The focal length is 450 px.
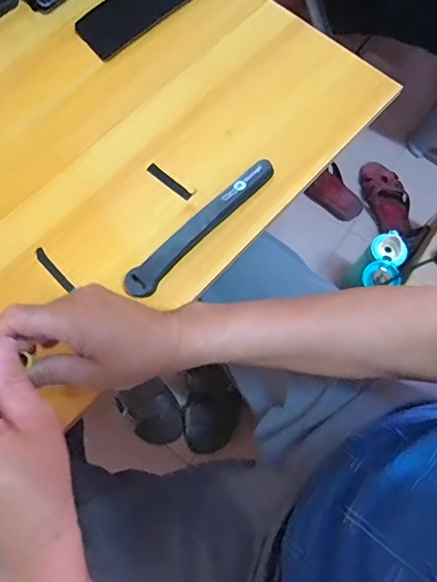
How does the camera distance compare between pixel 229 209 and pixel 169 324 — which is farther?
pixel 229 209

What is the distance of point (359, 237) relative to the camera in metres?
0.997

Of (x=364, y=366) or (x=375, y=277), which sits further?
(x=375, y=277)

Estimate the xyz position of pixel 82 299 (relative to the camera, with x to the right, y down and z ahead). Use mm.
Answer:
(-100, 6, 331)

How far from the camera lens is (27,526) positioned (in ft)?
0.858

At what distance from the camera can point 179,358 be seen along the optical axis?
0.350 metres

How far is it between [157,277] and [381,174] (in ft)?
2.467

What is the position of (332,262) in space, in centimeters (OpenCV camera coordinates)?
(25.2, -6.5, 99.2)

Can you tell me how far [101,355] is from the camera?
33.4 cm

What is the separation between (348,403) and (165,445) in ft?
1.678

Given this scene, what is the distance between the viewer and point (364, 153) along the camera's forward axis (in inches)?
40.77

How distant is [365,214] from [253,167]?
60.5 cm

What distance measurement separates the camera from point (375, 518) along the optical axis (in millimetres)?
328

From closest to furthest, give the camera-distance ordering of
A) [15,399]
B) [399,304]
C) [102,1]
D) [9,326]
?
[15,399] < [9,326] < [399,304] < [102,1]

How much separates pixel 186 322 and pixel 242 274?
189 mm

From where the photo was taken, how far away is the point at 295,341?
13.82 inches

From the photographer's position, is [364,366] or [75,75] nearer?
[364,366]

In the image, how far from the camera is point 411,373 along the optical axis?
1.177 ft

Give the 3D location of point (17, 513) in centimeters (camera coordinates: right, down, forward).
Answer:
(-11.1, 12.3, 25.9)

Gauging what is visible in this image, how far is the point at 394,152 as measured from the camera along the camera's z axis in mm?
1042

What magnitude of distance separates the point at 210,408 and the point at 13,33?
69.2cm

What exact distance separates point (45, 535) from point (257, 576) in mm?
268

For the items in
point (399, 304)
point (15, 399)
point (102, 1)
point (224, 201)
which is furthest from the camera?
point (102, 1)
